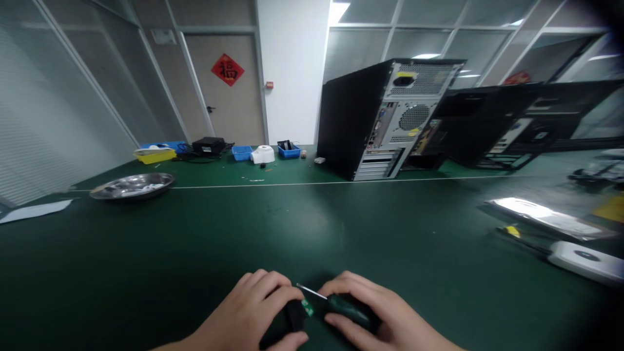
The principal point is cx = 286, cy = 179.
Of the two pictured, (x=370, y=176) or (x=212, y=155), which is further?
(x=212, y=155)

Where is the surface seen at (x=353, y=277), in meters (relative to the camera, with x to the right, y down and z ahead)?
(0.084, 0.163, 0.191)

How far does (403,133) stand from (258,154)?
0.537 metres

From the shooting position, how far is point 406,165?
649 millimetres

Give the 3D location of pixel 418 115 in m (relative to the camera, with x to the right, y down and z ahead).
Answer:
(0.358, -0.227, 0.412)

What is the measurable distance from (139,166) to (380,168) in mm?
1028

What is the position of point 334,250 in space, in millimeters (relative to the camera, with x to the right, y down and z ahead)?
(89, 175, 282)

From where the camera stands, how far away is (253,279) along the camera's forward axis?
0.209 meters

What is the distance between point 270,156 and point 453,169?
80.6 cm

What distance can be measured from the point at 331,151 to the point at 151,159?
88.2 centimetres

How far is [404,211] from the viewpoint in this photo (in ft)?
1.256

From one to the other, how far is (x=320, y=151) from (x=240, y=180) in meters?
0.489

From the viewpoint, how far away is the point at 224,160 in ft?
2.519

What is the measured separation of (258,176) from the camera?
59.7cm

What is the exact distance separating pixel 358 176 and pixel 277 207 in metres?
0.324

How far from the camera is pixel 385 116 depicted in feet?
1.322

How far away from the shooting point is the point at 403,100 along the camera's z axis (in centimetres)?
38.1

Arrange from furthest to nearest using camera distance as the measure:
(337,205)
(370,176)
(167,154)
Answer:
1. (167,154)
2. (370,176)
3. (337,205)

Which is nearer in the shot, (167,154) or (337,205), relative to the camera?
(337,205)

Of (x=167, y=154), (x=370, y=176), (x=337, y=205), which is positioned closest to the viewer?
(x=337, y=205)

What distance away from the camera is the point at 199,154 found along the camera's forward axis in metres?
0.818

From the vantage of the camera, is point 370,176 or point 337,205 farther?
point 370,176

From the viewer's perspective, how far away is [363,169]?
0.519m
